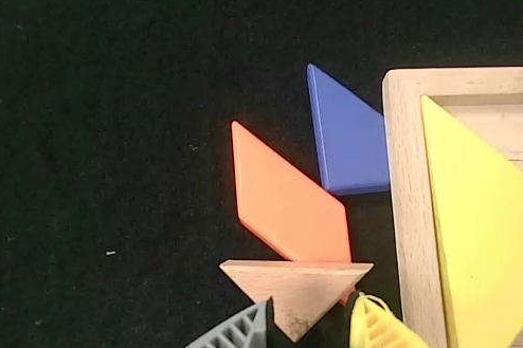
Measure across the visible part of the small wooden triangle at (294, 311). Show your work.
Real span ≈ 2.5 cm
Edges: (294, 341), (296, 262)
Apparent span = sqrt((296 - 294)^2 + (341 - 262)^2) = 79 px
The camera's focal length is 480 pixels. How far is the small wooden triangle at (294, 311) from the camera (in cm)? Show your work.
Depth = focal length * real span / apparent span = 480 * 2.5 / 79 = 15.2 cm
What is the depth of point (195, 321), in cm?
15.5
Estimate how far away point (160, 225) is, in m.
0.163
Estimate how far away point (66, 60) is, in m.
0.179
